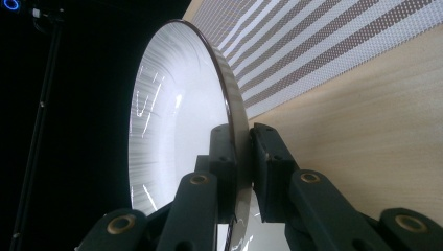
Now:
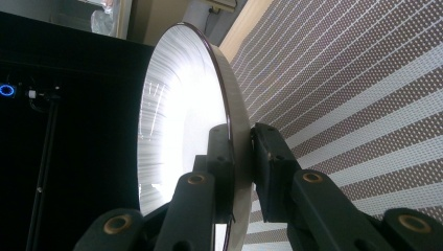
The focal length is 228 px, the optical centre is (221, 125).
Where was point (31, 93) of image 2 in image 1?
[36, 12]
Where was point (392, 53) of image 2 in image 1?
out of view
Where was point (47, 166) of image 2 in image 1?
[50, 85]
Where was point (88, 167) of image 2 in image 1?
[87, 93]
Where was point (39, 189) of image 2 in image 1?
[41, 104]
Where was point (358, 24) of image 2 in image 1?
out of view
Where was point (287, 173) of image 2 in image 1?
on the gripper
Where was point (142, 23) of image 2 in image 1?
out of view
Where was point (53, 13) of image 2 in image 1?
out of view
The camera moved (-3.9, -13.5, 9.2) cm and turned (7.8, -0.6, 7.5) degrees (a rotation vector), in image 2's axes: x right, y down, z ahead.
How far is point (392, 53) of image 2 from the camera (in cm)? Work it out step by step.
In image 1: out of view, so can't triangulate
Depth ≈ 14.6 cm
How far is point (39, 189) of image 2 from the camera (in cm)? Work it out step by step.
In image 1: (41, 104)
Lens distortion: small
With the camera's turn undone = (41, 104) rotated by (-7.8, 0.6, -7.5) degrees = (45, 158)
Shift in y = 158 - 189 = -31 px
Pixels from centre = 158 - 125 = 33 px
Depth = (focal length * move down - pixels from centre * move ahead) / shift = (228 * (-13.5) - 33 * 9.2) / (-31) = (-3078 - 303.6) / (-31) = -3381.6 / (-31) = 109.1 cm
